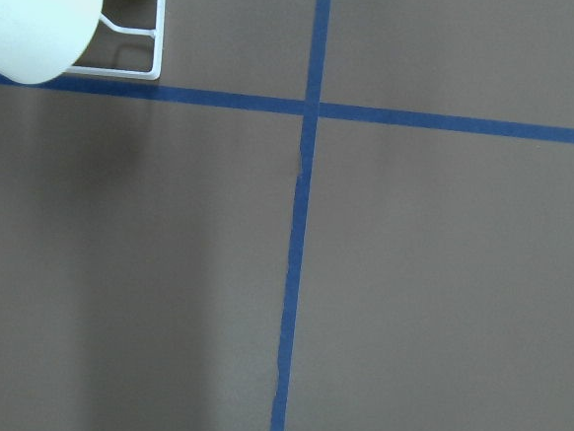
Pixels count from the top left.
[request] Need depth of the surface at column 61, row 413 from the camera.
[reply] Depth: 31.9 cm.
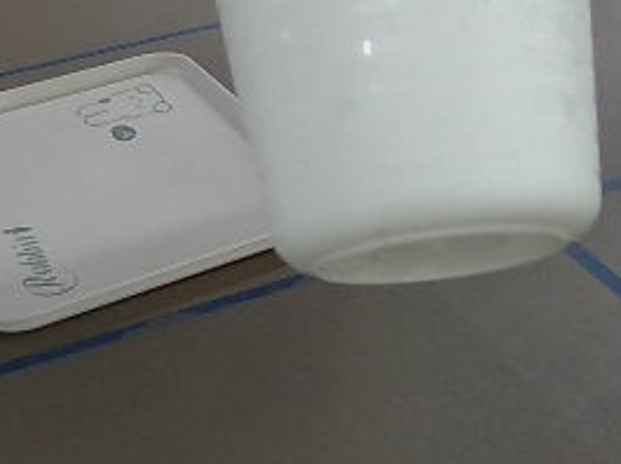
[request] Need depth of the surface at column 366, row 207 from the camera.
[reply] Depth: 20.2 cm.
